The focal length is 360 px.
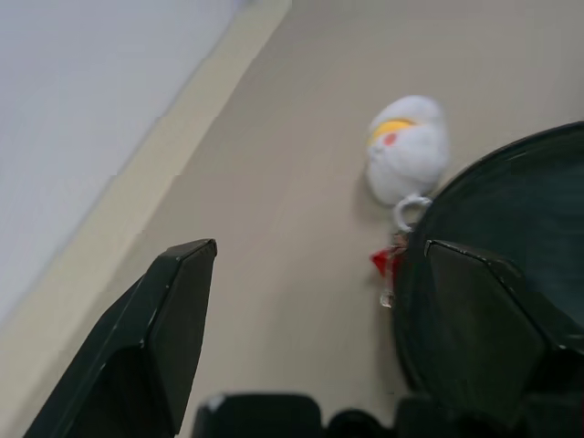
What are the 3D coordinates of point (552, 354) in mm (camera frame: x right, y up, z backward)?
(44, -23, -60)

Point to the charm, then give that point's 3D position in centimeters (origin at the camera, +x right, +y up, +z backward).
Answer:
[407, 151], at (6.9, 4.1, -21.5)

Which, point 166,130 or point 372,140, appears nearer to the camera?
point 372,140

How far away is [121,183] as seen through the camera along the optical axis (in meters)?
0.459

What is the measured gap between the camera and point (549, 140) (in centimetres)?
18.0

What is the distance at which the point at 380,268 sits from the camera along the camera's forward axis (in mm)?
197

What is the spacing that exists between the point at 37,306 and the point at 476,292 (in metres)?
0.445

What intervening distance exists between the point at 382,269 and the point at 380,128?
98 mm

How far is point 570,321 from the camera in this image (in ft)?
0.207

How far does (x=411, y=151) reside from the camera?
0.215 metres

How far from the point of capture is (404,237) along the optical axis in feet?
0.659

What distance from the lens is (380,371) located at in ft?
0.555

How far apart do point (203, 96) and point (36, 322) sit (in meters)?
0.354

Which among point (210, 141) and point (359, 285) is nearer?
point (359, 285)

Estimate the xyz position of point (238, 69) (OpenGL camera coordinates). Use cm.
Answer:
(-8.0, 22.9, -54.1)

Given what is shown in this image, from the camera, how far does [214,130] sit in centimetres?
45.9

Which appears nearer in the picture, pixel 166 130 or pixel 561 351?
pixel 561 351

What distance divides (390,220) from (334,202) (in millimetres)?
49
